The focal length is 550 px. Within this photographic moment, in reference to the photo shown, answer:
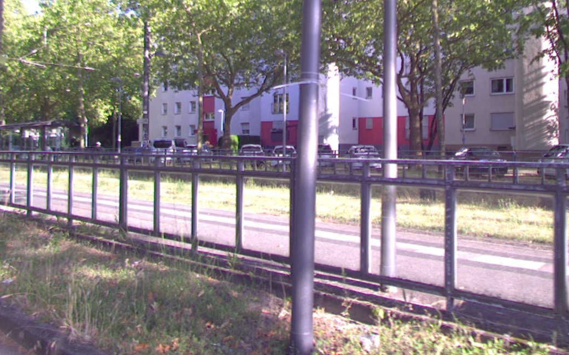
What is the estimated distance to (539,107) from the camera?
117ft

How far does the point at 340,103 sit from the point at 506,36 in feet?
90.6

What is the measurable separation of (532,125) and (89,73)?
3840cm

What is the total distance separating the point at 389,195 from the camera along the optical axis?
14.1 metres

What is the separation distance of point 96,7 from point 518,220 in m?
30.8

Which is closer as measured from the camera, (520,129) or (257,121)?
(520,129)

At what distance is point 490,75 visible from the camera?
137 ft

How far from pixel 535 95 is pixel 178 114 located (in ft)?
142

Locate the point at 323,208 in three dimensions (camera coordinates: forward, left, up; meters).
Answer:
(11.26, -0.82, -0.62)

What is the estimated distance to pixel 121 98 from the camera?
54.1 meters

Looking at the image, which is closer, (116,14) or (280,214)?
(280,214)

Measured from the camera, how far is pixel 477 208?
11.6 meters

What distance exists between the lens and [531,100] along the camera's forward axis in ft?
118

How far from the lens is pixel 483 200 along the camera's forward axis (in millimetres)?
12173

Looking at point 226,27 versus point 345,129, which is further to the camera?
point 345,129

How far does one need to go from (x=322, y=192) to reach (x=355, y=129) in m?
35.0

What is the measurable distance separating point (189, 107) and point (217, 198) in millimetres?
53081

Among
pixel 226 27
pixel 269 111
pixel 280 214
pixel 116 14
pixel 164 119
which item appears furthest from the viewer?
pixel 164 119

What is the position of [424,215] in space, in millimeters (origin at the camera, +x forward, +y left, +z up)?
(10474, -2727, -721)

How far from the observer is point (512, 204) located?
28.6 feet

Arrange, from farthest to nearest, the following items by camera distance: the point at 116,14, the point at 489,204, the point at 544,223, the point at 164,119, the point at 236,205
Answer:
the point at 164,119
the point at 116,14
the point at 236,205
the point at 489,204
the point at 544,223

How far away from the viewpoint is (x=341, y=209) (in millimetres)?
11169

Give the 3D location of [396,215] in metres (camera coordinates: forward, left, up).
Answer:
(10.27, -2.13, -0.70)
